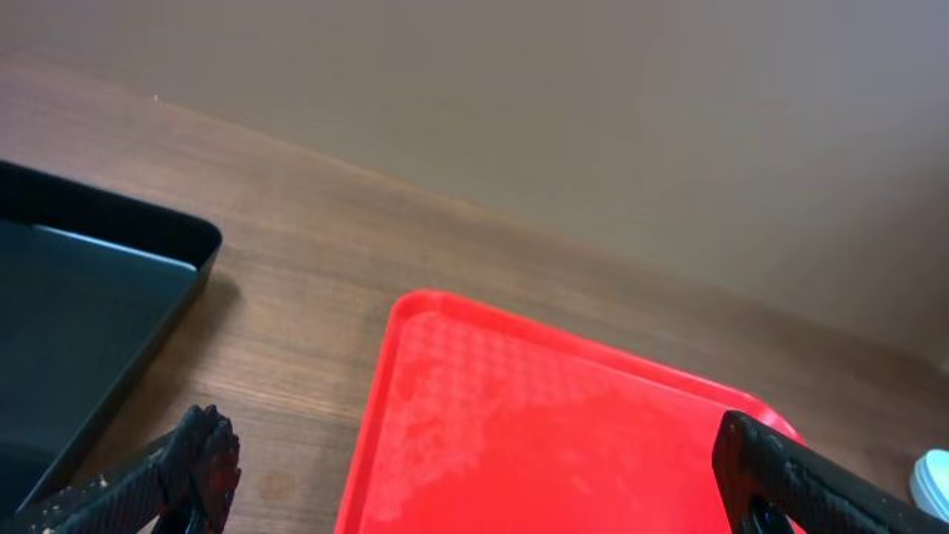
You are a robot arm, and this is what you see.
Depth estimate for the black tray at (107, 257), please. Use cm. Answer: ~32.7 centimeters
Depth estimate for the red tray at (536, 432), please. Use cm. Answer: ~35.2 centimeters
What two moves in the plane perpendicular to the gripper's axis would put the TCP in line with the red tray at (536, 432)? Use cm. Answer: Right: 4.5 centimeters, down: 19.0 centimeters
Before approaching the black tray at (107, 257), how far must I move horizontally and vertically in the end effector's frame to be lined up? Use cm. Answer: Left: 25.2 centimeters, down: 6.5 centimeters
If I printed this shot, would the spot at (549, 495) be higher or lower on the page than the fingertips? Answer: Lower
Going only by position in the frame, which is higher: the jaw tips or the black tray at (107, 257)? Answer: The black tray at (107, 257)
